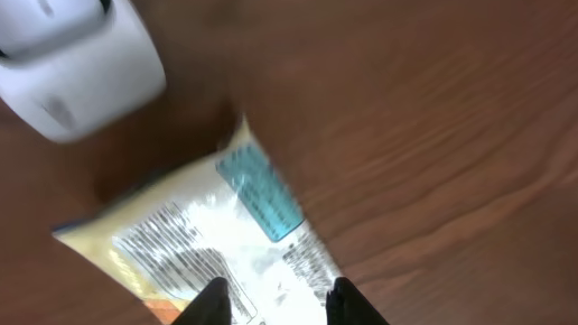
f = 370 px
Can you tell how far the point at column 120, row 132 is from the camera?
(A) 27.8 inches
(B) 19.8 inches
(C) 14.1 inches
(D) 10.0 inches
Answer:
D
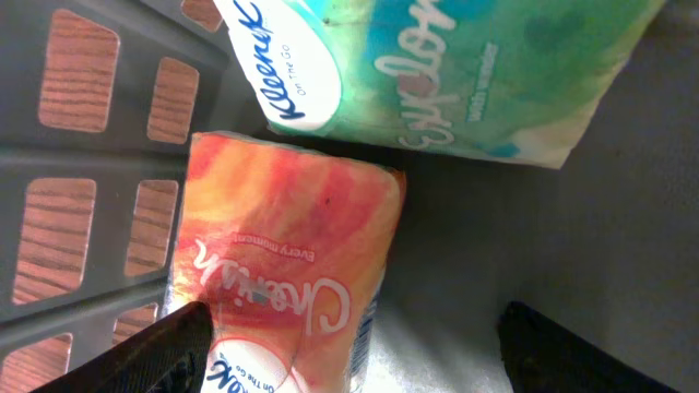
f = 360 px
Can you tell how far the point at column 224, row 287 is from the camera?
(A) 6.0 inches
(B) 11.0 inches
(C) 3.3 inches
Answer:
C
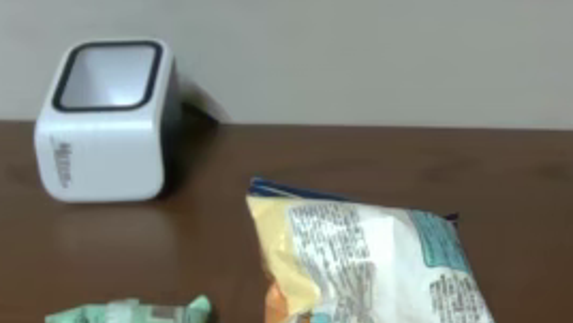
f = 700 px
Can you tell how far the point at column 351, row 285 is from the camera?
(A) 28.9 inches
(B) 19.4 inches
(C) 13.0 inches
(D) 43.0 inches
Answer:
C
